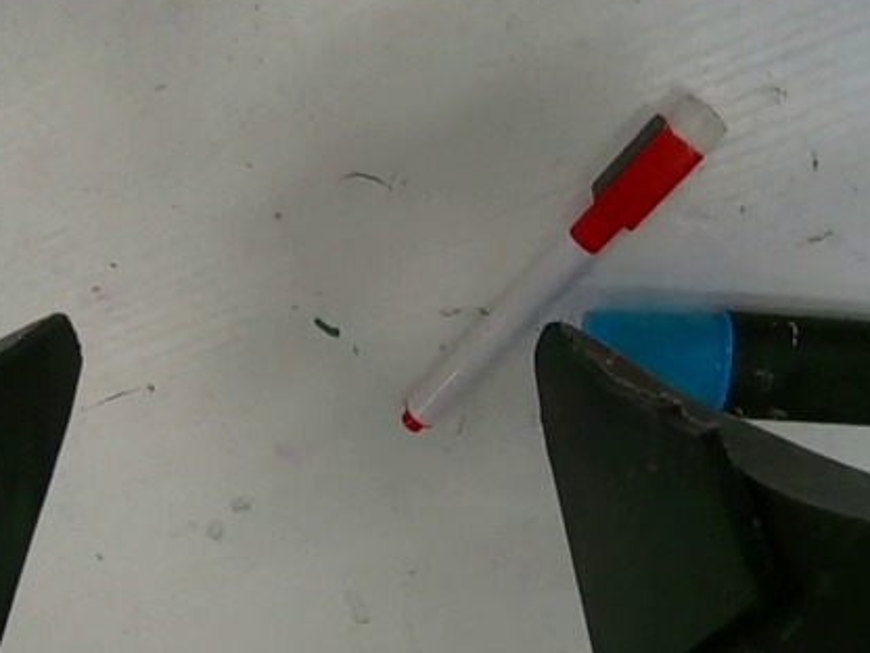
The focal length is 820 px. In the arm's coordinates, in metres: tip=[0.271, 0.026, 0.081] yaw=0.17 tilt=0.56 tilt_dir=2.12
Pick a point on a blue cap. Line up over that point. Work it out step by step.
Blue cap: at (684, 348)
Going straight down, the gripper lands at: (379, 219)
Offset right in the picture ≈ 0.077 m
Offset up in the picture ≈ -0.021 m
Picture right, in the arm's axes = (cos(yaw), sin(yaw)) = (cos(0.17), sin(0.17)) = (0.986, 0.169)
Picture up, in the arm's axes = (-sin(yaw), cos(yaw)) = (-0.169, 0.986)
Move = offset right × picture right + offset up × picture up = 0.077 × (0.986, 0.169) + (-0.021) × (-0.169, 0.986) = (0.079, -0.008) m
Goal = tip + move = (0.271, 0.026) + (0.079, -0.008) = (0.350, 0.018) m
Length of the move = √(0.079² + (-0.008)²) = 0.079 m
Already lined up (within 0.02 m)? 0.079 ≥ 0.02, so no
